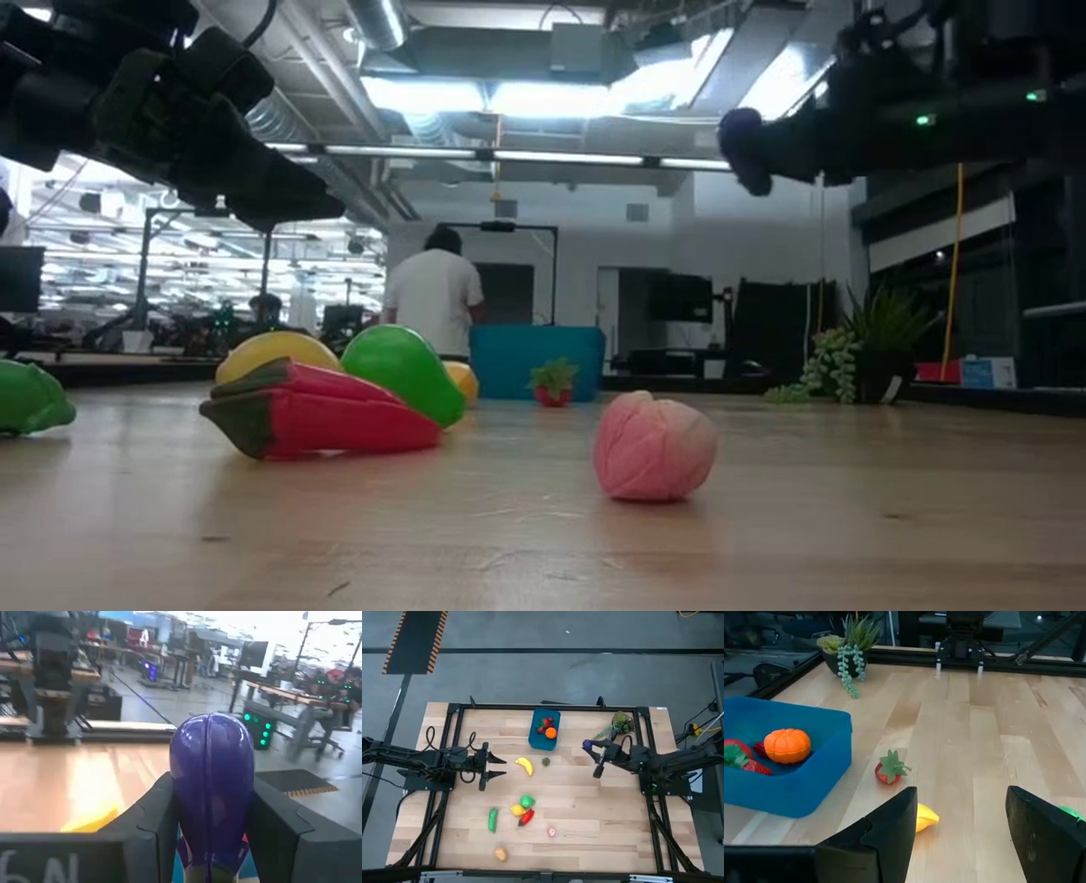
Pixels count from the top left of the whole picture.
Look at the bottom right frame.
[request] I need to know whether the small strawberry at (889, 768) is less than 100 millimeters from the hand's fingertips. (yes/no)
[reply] no
